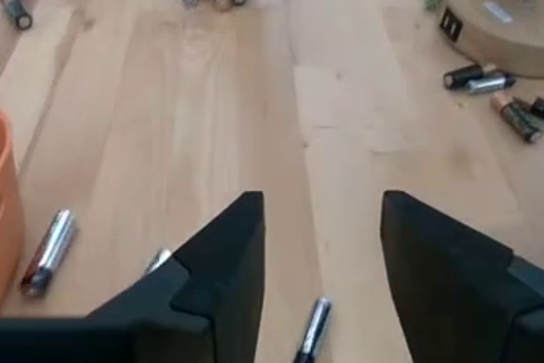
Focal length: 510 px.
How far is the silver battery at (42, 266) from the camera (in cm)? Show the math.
Physical size ≈ 5.2 cm
Edge pixels: (27, 296), (71, 213)
Size in pixels = sqrt((71 - 27)^2 + (296 - 213)^2) = 94 px
Depth = focal length * physical size / size in pixels = 510 * 5.2 / 94 = 28.2 cm
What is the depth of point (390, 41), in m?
0.468
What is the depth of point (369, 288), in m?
0.290
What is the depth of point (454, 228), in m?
0.089
